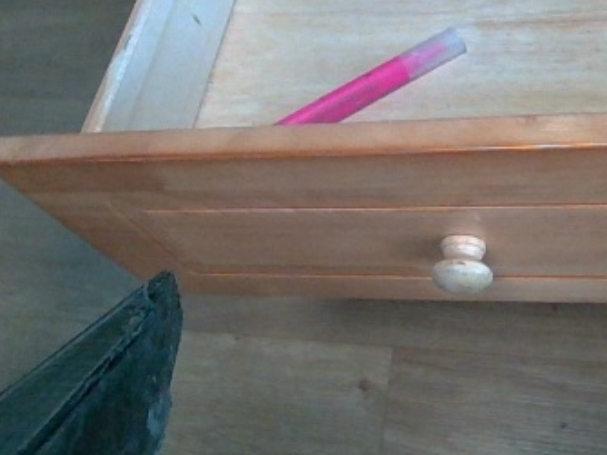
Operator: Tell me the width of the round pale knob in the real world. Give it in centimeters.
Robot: 2.0
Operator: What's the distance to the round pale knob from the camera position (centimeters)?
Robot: 28.3
